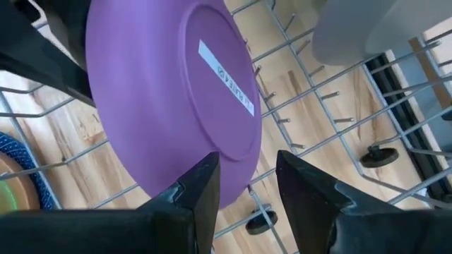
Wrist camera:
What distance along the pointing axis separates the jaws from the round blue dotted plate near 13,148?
181 mm

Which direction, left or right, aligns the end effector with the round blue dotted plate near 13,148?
Left

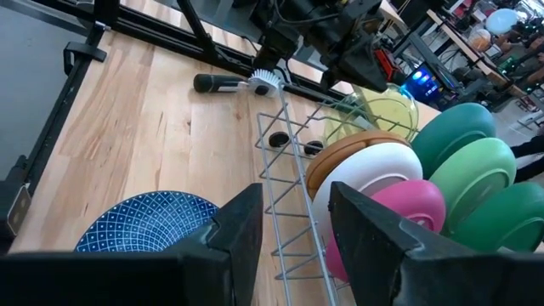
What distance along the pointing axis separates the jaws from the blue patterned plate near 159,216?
220 mm

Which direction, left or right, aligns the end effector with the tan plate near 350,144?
Right

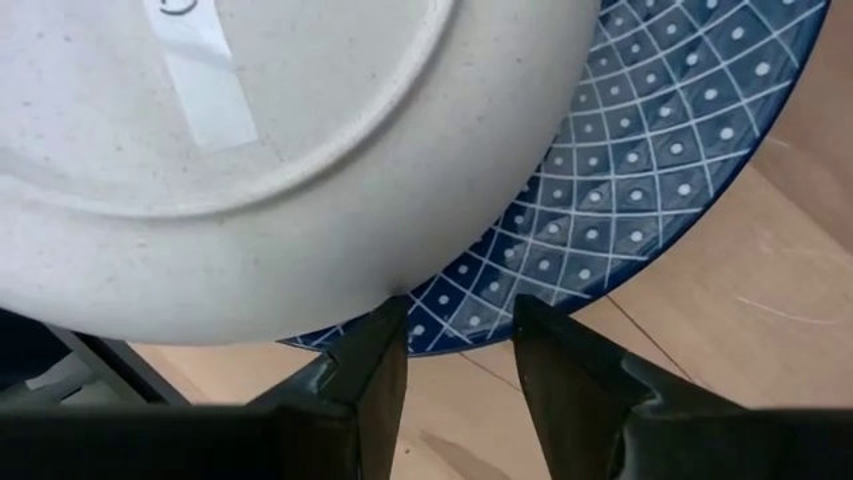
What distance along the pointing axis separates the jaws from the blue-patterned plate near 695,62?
15 mm

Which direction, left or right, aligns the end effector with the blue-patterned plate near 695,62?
Right

